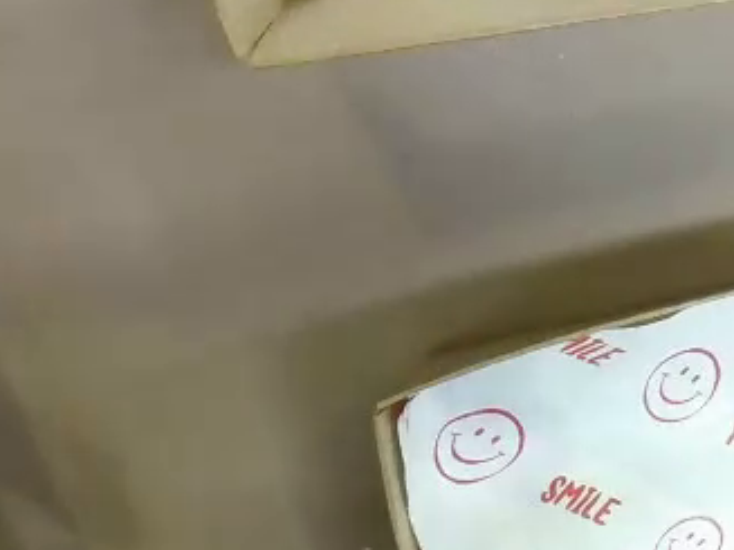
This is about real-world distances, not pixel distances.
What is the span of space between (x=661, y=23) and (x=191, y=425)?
11.7cm

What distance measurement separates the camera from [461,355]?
0.504 ft

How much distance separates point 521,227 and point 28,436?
10.5 centimetres

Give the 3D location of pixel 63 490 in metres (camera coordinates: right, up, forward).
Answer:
(-0.063, -0.043, 0.156)

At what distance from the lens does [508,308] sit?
152 millimetres

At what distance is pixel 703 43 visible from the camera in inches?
5.49

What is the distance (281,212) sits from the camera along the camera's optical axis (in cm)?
14.4

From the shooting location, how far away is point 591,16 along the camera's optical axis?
11.2 cm

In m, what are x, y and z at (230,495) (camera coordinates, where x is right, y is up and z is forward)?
(-0.028, -0.044, 0.159)

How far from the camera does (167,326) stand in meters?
0.148

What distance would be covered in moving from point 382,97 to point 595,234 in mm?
47

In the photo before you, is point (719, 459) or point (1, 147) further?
point (719, 459)

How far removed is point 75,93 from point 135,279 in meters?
0.036

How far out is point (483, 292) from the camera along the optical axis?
15.0cm

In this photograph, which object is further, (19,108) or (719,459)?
(719,459)

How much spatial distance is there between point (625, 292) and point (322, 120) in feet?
0.218

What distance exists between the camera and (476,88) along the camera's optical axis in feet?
0.458

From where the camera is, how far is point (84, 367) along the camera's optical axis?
0.149m

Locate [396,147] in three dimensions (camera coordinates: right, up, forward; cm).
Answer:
(0.5, 2.3, 14.2)

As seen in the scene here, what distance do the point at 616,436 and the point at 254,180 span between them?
89mm
